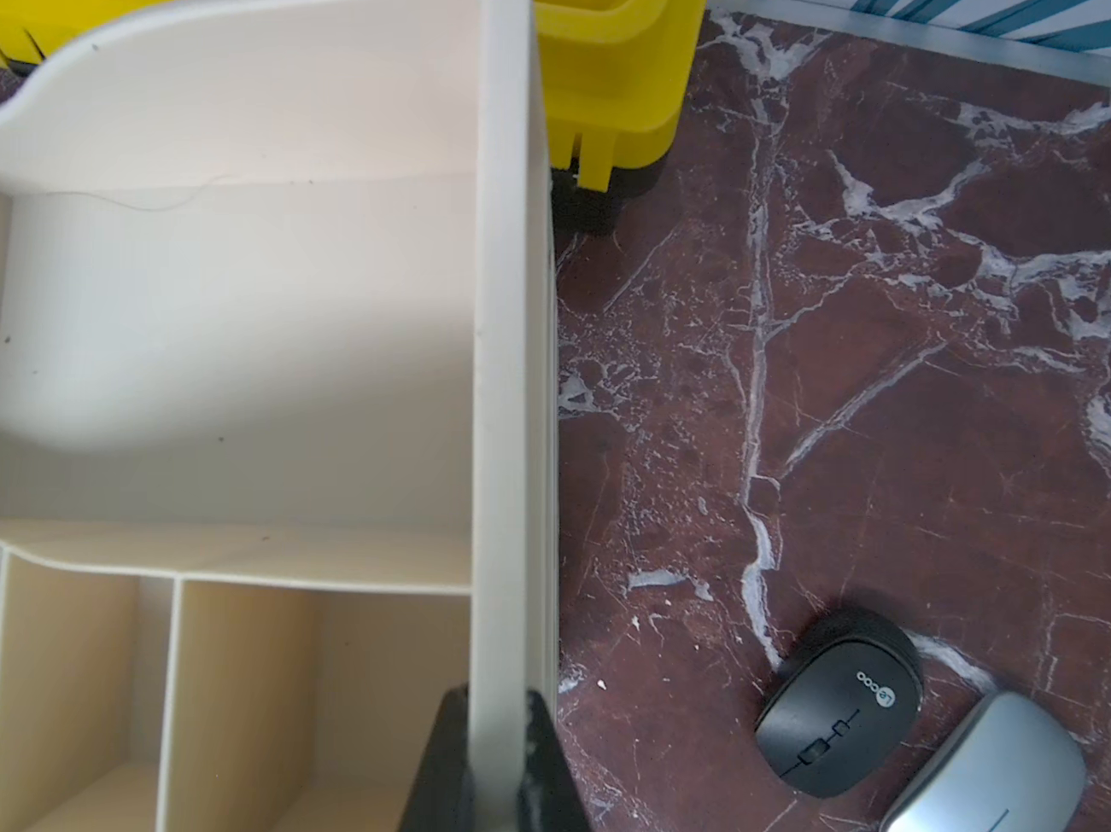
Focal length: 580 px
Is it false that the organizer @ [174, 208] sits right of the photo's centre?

yes

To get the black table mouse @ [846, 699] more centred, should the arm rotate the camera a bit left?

no

